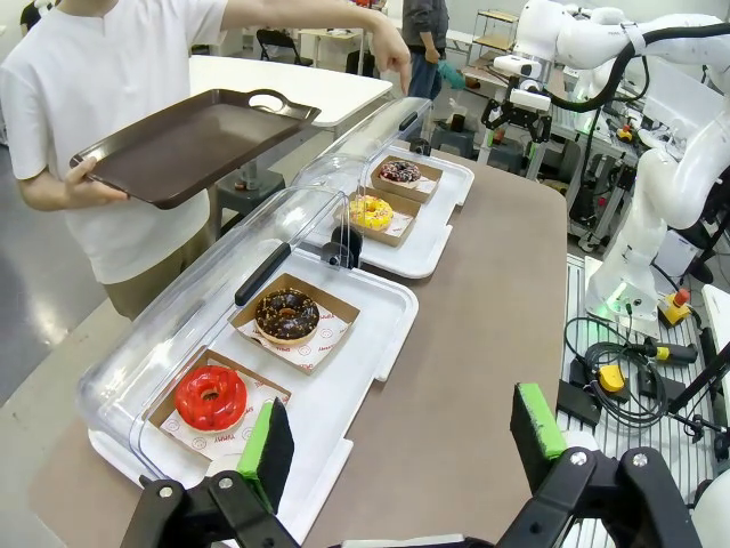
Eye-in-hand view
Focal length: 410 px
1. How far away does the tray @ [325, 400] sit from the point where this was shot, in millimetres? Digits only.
518
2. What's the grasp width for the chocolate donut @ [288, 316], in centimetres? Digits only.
9.1
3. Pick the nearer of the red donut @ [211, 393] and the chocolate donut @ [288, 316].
red donut
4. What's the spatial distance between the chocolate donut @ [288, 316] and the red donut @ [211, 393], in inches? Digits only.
6.2
